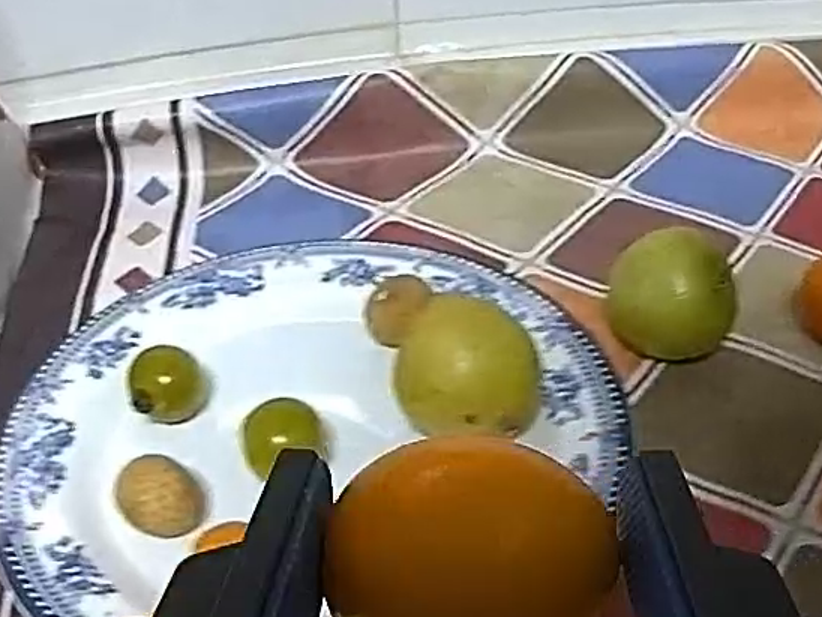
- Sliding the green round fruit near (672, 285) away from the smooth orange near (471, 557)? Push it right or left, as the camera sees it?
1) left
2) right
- 2
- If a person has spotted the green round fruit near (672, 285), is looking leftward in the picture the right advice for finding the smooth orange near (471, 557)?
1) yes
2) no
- 1
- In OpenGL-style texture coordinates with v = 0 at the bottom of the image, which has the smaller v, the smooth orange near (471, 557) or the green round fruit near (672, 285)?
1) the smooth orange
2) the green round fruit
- 1
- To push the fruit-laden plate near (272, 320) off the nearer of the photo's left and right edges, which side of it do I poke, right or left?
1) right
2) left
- 1
